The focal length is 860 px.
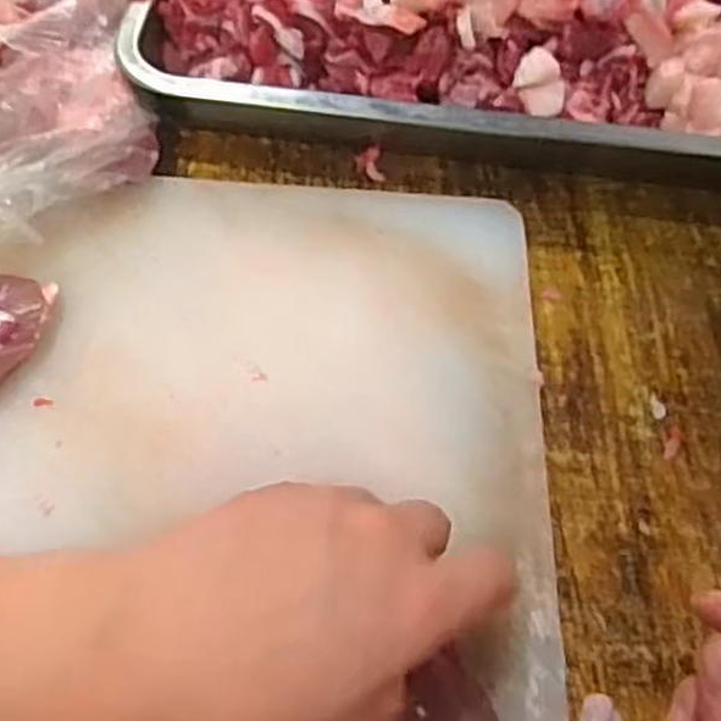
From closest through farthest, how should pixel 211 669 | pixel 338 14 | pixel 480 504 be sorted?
1. pixel 211 669
2. pixel 480 504
3. pixel 338 14

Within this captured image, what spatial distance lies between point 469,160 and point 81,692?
0.347 m

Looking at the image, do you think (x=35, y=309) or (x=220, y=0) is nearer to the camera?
(x=35, y=309)

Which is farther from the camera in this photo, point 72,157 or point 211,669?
point 72,157

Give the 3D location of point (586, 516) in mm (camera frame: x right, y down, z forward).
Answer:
(90, 64, 368)

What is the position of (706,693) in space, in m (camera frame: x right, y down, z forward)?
(0.100, 0.098, 0.268)

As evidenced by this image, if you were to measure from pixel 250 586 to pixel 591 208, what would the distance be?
30.6 centimetres

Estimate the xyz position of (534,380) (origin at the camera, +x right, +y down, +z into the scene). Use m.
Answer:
(0.073, 0.009, 0.384)

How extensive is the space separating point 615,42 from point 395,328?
187mm

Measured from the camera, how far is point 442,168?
462mm

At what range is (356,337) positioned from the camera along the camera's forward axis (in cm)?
38.7

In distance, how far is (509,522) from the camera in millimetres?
347

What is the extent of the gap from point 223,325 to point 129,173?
93 mm

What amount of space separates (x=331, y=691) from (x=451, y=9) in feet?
1.097

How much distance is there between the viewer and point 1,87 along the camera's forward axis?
0.391 metres

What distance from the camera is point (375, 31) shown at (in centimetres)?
42.9

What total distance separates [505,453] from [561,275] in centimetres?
11.2

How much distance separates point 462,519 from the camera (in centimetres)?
34.5

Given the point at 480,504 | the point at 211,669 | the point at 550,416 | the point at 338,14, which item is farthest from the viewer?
the point at 338,14

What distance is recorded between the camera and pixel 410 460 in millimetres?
358

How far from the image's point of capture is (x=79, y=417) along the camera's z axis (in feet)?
1.154

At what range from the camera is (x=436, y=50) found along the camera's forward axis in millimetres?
437

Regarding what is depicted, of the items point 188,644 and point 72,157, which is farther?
point 72,157
